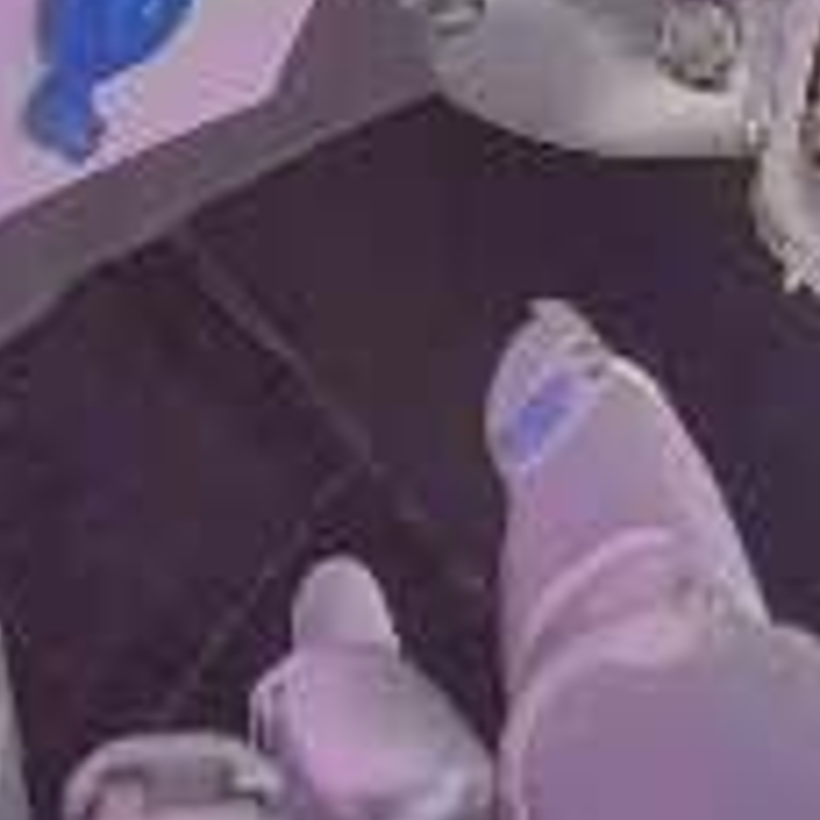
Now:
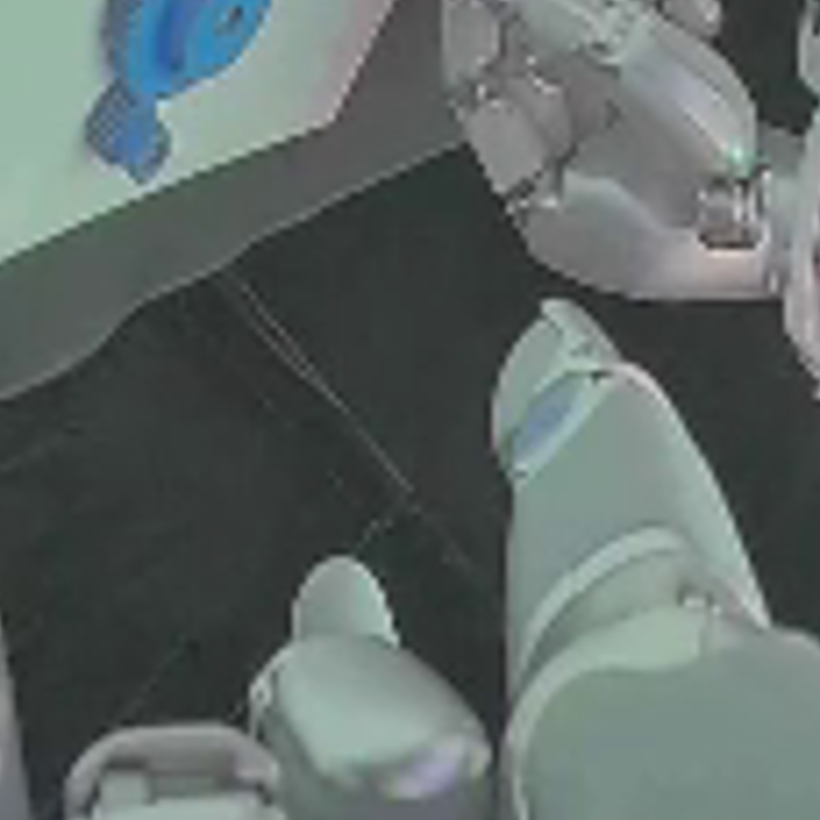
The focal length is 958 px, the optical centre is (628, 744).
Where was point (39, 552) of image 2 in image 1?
[3, 521]
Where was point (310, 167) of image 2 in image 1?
[248, 138]
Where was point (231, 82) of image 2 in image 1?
[163, 64]
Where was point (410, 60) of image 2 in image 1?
[345, 31]
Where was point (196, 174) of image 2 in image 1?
[134, 153]
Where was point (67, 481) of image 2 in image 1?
[29, 448]
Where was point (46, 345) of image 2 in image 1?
out of view
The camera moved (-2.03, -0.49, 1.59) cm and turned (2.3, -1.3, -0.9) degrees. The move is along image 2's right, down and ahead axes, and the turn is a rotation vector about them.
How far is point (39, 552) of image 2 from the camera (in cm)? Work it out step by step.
In image 1: (3, 521)
Lens distortion: too large to triangulate
Estimated depth ≈ 67.8 cm
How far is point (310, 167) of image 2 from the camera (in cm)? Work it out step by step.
In image 1: (248, 138)
Lens distortion: too large to triangulate
Estimated depth ≈ 41.0 cm
